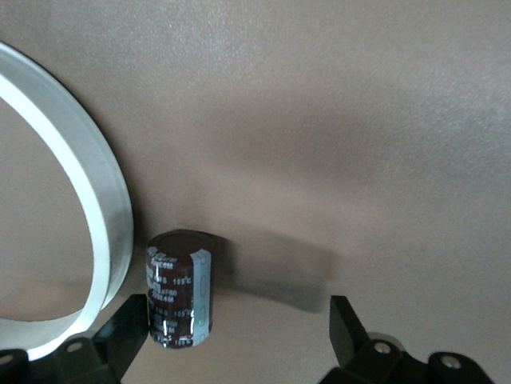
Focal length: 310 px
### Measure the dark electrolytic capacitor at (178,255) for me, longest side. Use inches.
2.1 inches

